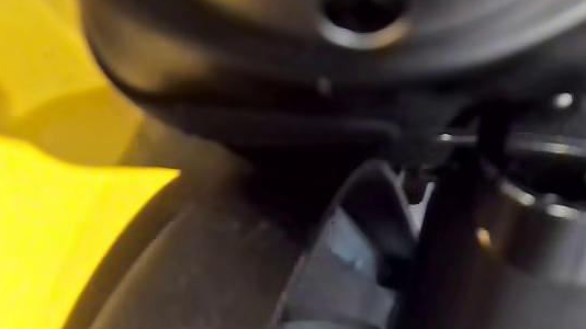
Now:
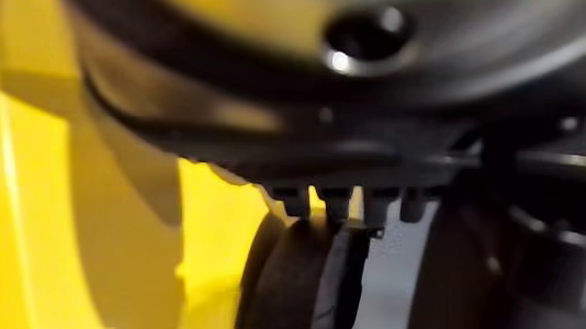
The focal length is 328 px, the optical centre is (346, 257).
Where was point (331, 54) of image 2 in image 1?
moved
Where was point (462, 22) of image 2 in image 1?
moved
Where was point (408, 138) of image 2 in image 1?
on the gripper
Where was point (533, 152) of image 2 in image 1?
moved
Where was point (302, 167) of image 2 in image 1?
on the gripper
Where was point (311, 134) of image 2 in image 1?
on the gripper
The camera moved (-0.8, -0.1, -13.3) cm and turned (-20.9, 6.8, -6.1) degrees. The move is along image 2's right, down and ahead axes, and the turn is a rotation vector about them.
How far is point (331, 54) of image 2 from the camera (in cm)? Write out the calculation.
Match in image 1: it moved, so can't triangulate
Estimated depth ≈ 4.4 cm
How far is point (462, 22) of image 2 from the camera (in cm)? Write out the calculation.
Match in image 1: it moved, so can't triangulate
Estimated depth ≈ 4.1 cm
